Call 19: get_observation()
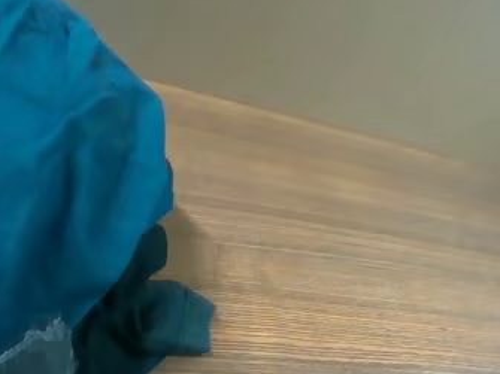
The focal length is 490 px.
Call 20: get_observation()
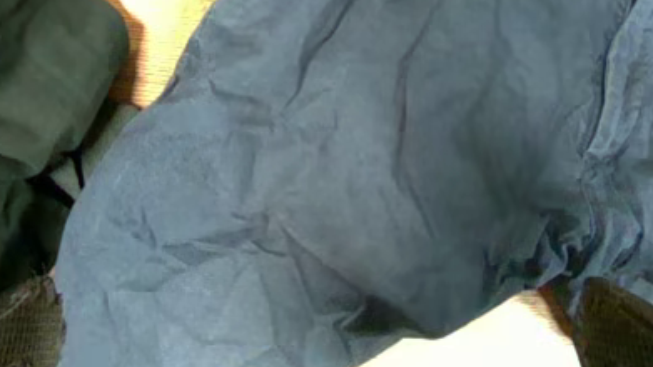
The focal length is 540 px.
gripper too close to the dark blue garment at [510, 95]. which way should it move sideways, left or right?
Left.
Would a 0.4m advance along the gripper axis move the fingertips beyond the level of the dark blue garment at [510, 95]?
Yes.
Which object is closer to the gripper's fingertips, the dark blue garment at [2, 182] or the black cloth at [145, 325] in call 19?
The dark blue garment.
